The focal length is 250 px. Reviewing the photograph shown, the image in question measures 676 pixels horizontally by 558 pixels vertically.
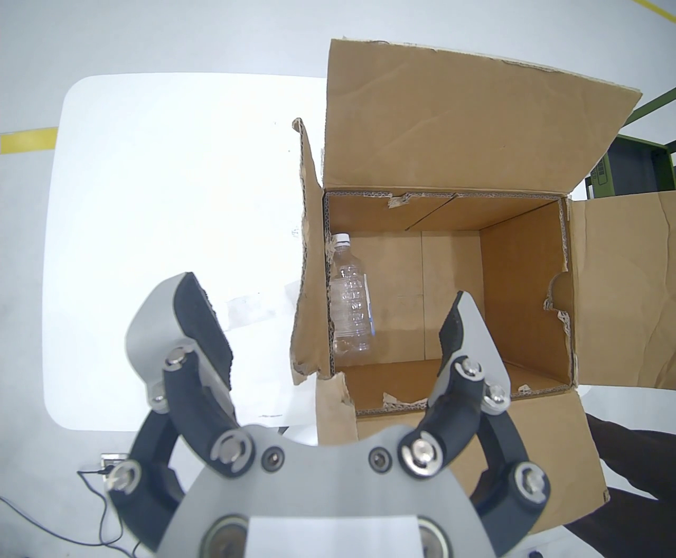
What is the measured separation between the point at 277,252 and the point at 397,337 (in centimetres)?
24.3

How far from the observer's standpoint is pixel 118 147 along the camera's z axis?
39.0 centimetres

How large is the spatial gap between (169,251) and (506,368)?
21.40 inches

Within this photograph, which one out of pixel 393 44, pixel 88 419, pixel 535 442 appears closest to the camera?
pixel 393 44

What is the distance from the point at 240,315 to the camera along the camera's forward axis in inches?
15.86

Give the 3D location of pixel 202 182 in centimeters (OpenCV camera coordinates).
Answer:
(-20.7, -16.2, 40.5)

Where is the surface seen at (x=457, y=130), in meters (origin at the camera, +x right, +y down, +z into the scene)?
(0.114, -0.134, 0.218)

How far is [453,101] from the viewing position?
0.20 metres

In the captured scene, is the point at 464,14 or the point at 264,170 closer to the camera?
the point at 264,170

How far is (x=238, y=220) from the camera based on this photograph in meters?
0.41

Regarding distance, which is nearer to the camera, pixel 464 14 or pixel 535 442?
pixel 535 442

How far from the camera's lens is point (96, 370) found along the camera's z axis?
0.37m

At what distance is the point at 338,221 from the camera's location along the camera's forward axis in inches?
14.21

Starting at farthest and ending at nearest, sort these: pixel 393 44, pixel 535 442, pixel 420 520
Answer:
pixel 535 442, pixel 393 44, pixel 420 520

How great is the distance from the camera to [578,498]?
0.713ft

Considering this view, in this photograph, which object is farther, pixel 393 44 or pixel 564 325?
pixel 564 325

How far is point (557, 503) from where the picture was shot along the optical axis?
21.6 cm

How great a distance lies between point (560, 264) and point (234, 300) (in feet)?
1.49

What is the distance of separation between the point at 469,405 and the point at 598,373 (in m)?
0.35

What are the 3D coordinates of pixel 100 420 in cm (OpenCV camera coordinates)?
(-36.2, 21.9, 37.1)

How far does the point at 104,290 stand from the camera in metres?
0.38

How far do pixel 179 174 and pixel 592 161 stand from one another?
0.55m

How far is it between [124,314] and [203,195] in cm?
22.4
